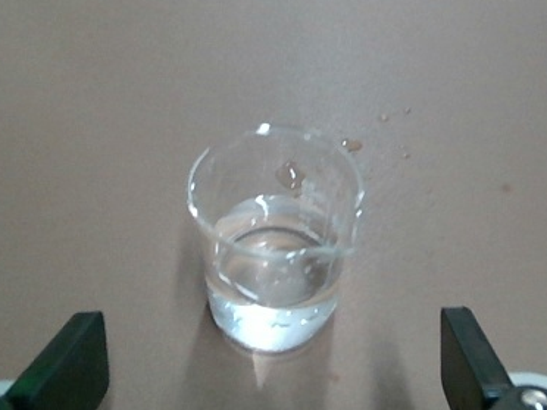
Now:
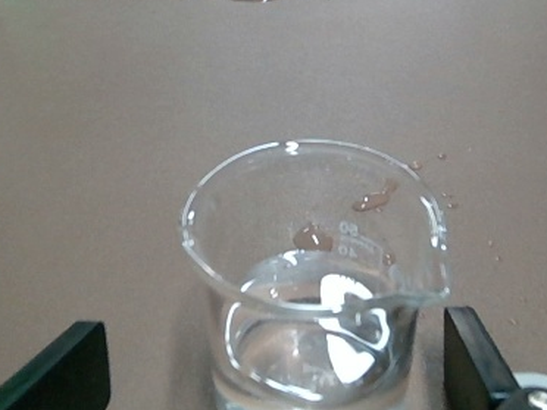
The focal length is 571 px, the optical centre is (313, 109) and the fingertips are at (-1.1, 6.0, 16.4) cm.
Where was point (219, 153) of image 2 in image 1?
[224, 91]
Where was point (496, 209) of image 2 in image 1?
[439, 162]
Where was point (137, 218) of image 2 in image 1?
[153, 145]
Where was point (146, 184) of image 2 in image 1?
[161, 116]
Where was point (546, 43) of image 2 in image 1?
[530, 2]
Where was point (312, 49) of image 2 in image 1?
out of view
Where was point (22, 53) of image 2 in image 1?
out of view
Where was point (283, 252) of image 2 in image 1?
[260, 194]
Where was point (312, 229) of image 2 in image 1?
[291, 164]
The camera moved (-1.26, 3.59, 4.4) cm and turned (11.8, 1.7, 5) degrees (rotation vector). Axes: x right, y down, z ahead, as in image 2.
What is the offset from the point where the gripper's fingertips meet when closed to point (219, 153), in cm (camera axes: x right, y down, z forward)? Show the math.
In image 1: (224, 91)
Lens distortion: small
Corrected for the turn = (224, 91) rotated by (-11.8, -1.7, -5) degrees = (209, 219)
Parallax in y = 219 − 153 = 66 px
Pixels from centre = 219 − 109 = 110 px
Depth = (focal length × move down − pixels from centre × move ahead) / parallax = (571 × 3.59 − 110 × 4.4) / 66 = (2049.89 − 484) / 66 = 1565.89 / 66 = 23.7 cm
Right of the camera = (x − centre x) × depth / focal length = (219 − 313) × 23.7 / 571 = -3.9 cm
Down from the camera = (y − centre y) × depth / focal length = (153 − 109) × 23.7 / 571 = 1.8 cm
Offset = (right, down, depth) − fingertips = (-3.9, 1.8, 23.7) − (-1.1, 6.0, 16.4) = (-2.8, -4.2, 7.3) cm
Would the fingertips close on that exact spot? no
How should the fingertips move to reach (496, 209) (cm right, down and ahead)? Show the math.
In image 1: (439, 162)
Lens distortion: small
Corrected for the turn = (439, 162) rotated by (-11.8, -1.7, -5) degrees = (435, 273)
Parallax in y = 273 − 209 = 64 px
Pixels from centre = 273 − 109 = 164 px
Depth = (focal length × move down − pixels from centre × move ahead) / parallax = (571 × 3.59 − 164 × 4.4) / 64 = (2049.89 − 721.6) / 64 = 1328.29 / 64 = 20.8 cm
Right of the camera = (x − centre x) × depth / focal length = (496 − 313) × 20.8 / 571 = 6.7 cm
Down from the camera = (y − centre y) × depth / focal length = (209 − 109) × 20.8 / 571 = 3.6 cm
Offset = (right, down, depth) − fingertips = (6.7, 3.6, 20.8) − (-1.1, 6.0, 16.4) = (7.8, -2.4, 4.4) cm
Would the fingertips close on that exact spot? no
